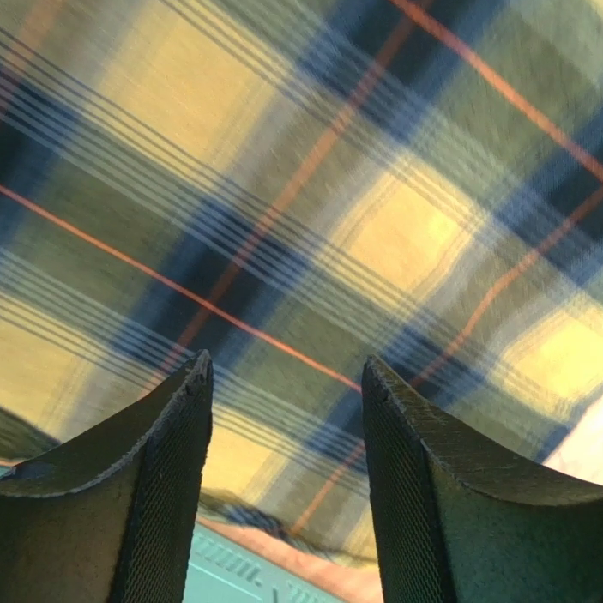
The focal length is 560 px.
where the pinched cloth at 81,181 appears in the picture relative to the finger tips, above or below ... above
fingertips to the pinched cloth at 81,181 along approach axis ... 3.4in
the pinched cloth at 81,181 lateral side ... left
